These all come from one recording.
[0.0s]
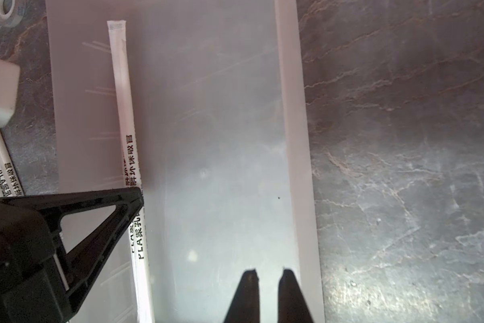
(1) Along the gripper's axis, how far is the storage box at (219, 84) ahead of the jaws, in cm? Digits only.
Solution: 14.3
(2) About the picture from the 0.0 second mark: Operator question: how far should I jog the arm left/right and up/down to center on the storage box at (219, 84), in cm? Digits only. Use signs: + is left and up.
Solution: (3.8, 2.5)
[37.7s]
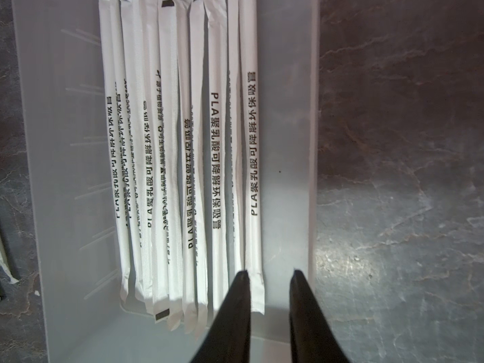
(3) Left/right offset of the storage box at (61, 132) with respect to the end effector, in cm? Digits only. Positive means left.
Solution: 14.3
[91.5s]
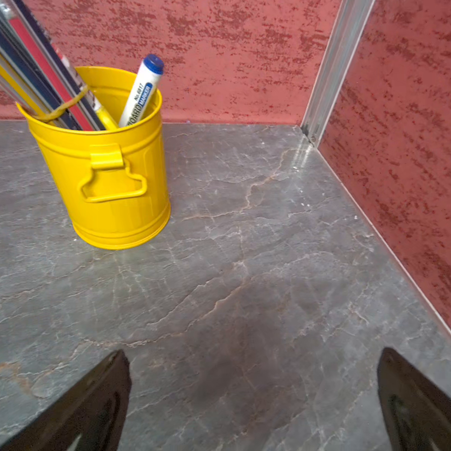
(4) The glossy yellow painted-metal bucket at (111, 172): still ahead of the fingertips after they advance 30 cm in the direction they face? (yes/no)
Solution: no
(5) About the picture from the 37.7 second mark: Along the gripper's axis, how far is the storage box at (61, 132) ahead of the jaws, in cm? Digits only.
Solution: 8.3
